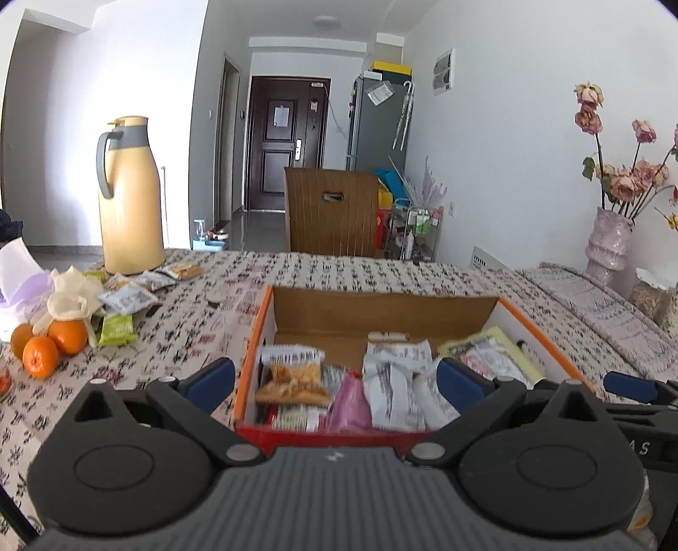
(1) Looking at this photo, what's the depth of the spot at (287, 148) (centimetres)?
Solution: 440.0 centimetres
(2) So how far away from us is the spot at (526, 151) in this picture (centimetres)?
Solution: 113.5 centimetres
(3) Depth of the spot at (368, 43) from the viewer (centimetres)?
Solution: 347.5 centimetres
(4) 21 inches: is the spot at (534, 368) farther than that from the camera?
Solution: no
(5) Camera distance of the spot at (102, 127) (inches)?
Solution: 81.3 inches
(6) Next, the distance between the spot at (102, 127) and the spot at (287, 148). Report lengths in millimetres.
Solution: 2792 millimetres
